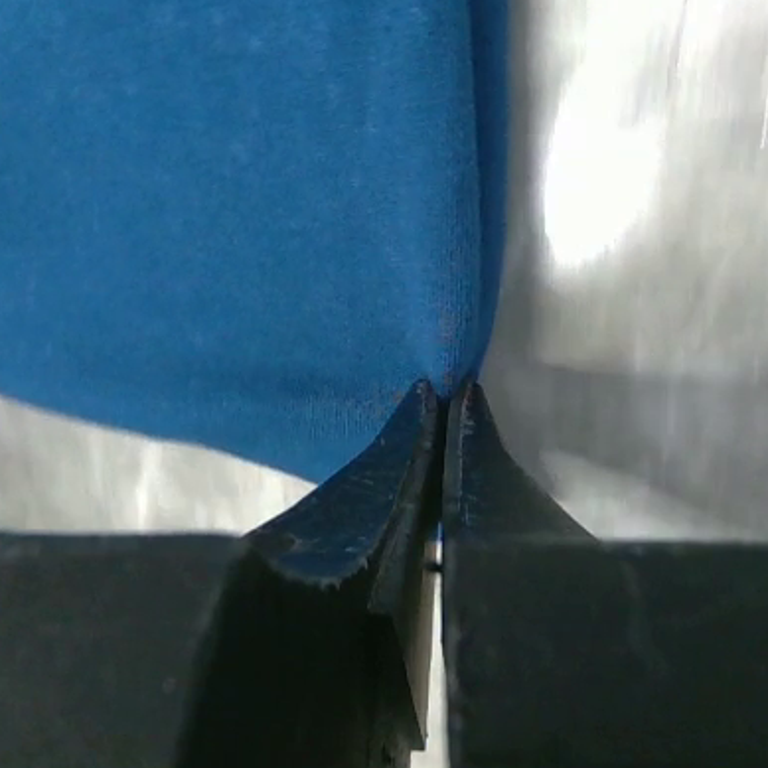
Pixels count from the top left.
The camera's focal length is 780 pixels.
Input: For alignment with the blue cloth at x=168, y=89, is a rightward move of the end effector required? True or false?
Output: false
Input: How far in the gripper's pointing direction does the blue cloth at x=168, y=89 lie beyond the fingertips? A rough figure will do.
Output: 5 cm
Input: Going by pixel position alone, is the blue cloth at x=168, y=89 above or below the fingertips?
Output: above
